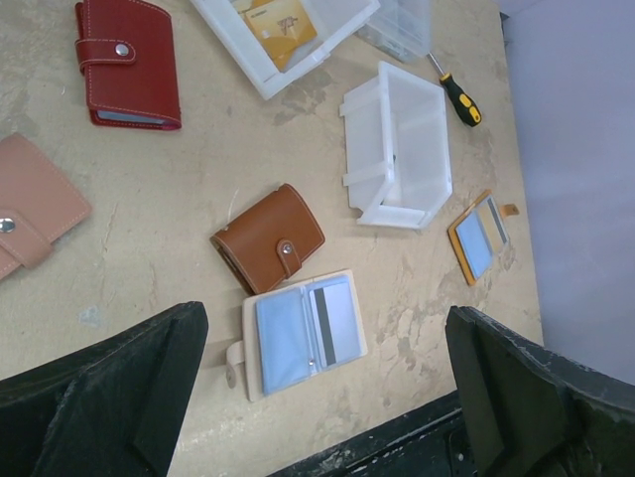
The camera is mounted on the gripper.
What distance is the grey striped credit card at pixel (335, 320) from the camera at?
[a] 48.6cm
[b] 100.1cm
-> a
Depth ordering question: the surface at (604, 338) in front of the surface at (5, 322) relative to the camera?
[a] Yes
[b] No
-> b
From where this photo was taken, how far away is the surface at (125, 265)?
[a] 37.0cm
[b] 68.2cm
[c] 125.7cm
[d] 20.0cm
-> a
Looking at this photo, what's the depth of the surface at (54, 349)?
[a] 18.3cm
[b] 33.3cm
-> b
